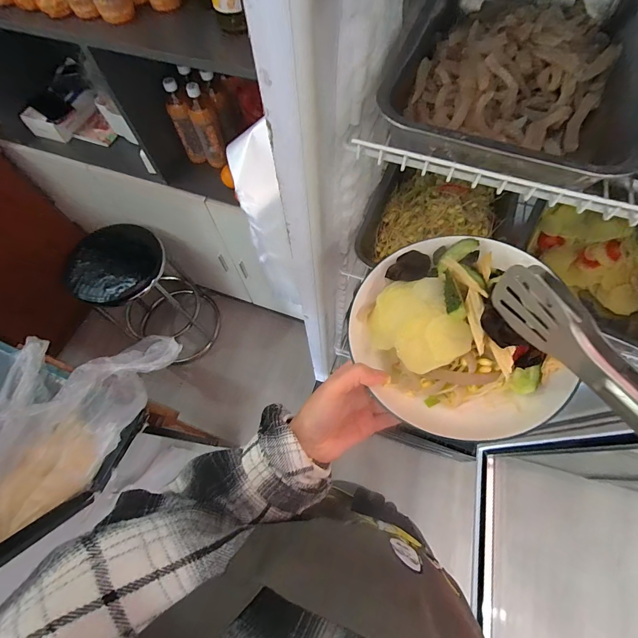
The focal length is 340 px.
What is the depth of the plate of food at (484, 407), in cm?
31.6
